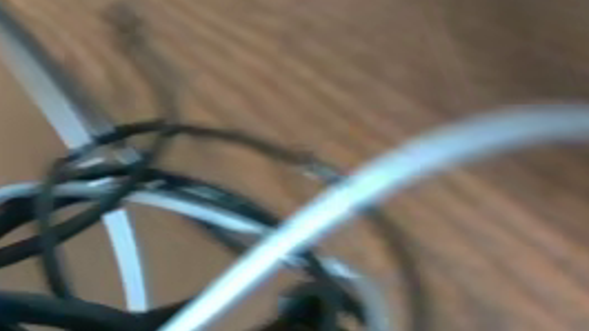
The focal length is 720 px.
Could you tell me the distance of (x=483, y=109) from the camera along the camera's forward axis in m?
0.316

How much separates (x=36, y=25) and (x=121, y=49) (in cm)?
10.0

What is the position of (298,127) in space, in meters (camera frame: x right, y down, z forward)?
(0.001, -0.018, 0.357)

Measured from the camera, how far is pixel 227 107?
0.383m

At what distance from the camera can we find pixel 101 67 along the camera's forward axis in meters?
0.447

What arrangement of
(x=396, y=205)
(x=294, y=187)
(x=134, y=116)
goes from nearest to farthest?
(x=396, y=205), (x=294, y=187), (x=134, y=116)

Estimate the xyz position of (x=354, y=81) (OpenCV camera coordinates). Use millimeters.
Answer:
(25, -38, 351)

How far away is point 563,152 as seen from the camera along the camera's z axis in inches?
11.63

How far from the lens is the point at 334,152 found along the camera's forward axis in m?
0.342

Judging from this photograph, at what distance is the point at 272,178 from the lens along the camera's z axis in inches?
13.92

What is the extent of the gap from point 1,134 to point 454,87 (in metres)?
0.308

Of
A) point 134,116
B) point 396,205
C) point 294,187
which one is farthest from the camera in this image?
point 134,116

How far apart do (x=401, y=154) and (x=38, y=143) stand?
0.824 ft

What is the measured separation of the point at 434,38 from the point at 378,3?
36 mm

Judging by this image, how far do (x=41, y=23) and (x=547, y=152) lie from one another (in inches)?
13.84

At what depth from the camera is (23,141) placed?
463mm

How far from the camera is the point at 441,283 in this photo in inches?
11.68

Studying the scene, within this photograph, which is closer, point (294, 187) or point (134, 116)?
point (294, 187)

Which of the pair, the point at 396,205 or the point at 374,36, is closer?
the point at 396,205

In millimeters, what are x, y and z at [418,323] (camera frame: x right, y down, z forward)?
(47, 62, 295)

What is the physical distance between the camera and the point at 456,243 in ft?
0.985

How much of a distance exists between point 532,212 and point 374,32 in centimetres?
11.4
